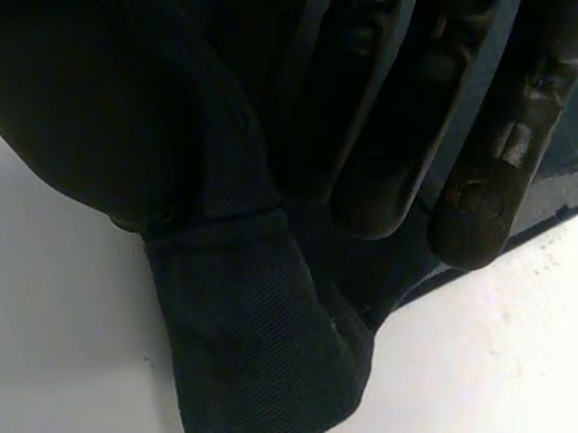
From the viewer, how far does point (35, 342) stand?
0.355 ft

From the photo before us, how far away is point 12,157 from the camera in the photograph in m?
0.121

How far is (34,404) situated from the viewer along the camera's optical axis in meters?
0.104

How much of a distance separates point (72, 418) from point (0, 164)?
52 millimetres

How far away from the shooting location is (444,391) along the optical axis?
0.511ft

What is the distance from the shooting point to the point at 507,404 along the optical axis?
0.545 ft

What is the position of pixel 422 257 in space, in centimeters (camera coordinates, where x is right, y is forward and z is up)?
(3.6, 16.2, -1.1)

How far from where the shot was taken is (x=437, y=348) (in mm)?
161

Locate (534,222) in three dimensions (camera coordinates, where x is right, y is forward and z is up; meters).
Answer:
(0.085, 0.207, -0.002)

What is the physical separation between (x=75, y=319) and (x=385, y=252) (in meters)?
0.080

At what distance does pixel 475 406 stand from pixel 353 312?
0.157ft

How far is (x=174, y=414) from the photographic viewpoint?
116mm

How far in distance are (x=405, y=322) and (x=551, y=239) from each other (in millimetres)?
85

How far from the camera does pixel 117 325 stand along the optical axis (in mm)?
118

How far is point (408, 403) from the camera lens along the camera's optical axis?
14.8 centimetres

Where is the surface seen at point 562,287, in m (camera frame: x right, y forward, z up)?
(0.093, 0.203, -0.024)
